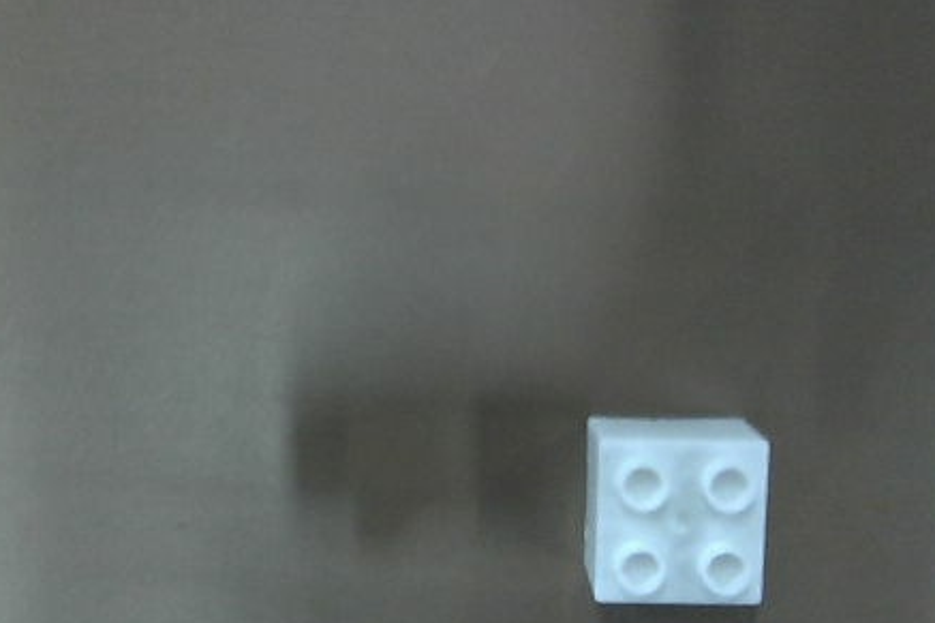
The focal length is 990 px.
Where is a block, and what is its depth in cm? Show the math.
Position in the image: (677, 484)
Endpoints: (675, 601), (678, 419)
Apparent span = √((678 − 675)² + (601 − 419)²) = 182 px
Real span ≈ 3.3 cm
Distance = focal length × real span / apparent span = 990 × 3.3 / 182 = 18.0 cm
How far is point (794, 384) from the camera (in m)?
0.183
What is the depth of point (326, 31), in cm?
17.9
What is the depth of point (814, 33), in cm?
17.6
